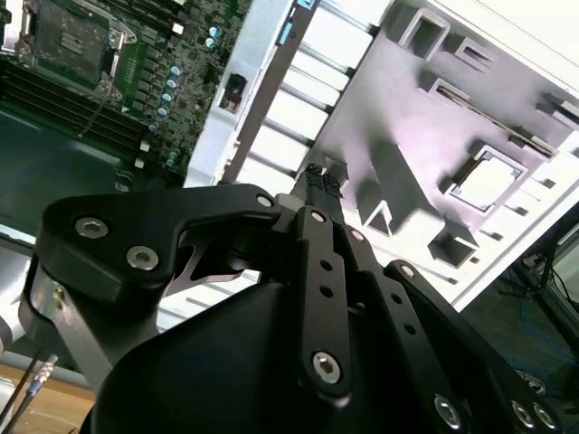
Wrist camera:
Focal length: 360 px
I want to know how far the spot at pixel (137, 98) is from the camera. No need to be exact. Around 13 in.
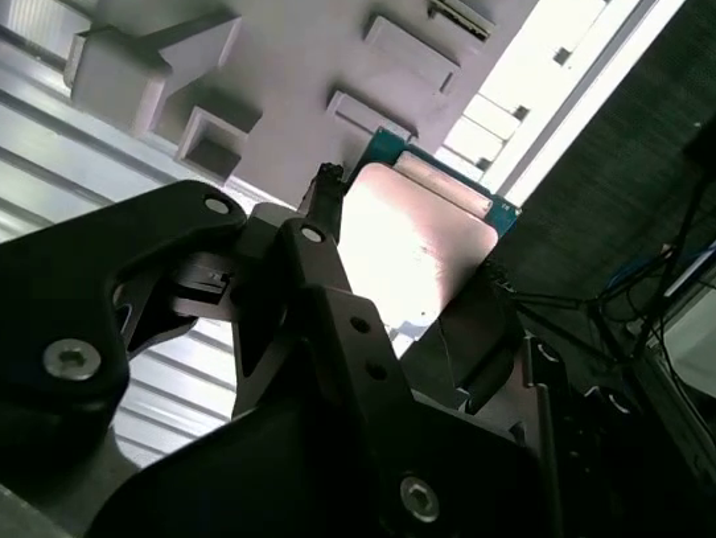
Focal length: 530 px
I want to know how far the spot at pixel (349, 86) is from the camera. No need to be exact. Around 13 in.
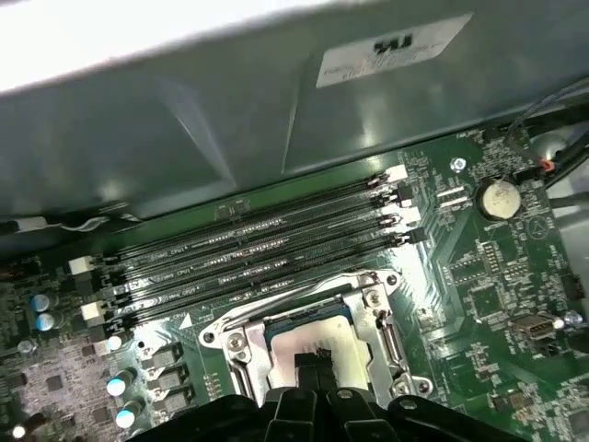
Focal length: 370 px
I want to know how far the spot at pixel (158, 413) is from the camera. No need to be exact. Around 7 in.
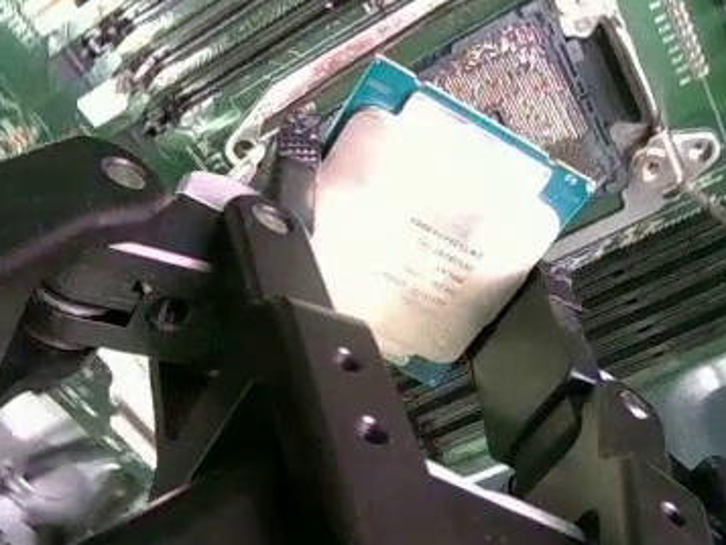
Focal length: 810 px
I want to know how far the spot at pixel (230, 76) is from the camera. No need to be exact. Around 7 in.
